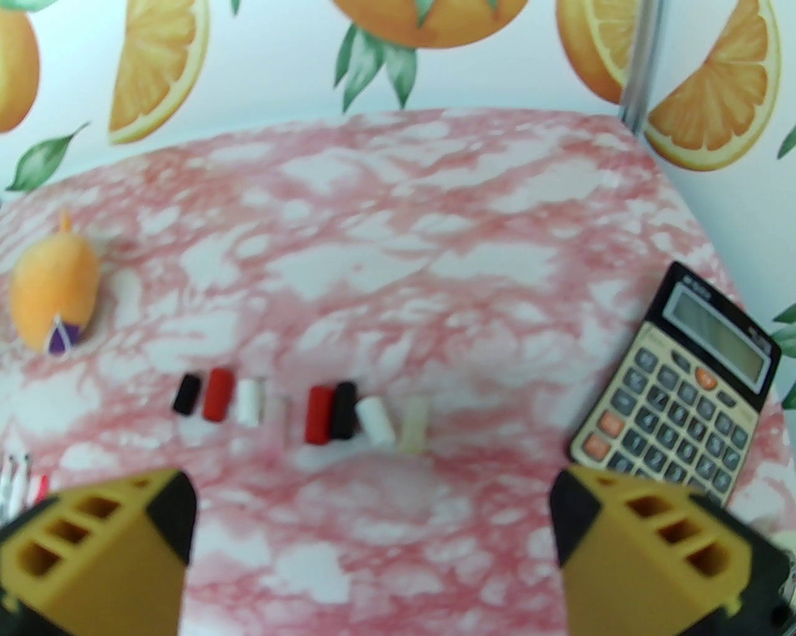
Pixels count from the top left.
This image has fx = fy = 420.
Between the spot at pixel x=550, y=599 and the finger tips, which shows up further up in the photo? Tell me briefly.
In the photo, the finger tips appear further up.

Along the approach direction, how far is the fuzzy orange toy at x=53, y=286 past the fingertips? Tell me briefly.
Around 17.8 cm forward.

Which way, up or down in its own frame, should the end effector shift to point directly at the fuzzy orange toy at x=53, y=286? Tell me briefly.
It's down in the gripper's frame.

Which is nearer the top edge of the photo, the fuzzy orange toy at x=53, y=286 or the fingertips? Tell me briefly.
The fuzzy orange toy at x=53, y=286 is closer to the top edge than the fingertips.

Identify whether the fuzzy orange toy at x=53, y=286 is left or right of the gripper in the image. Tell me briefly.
The answer is left.

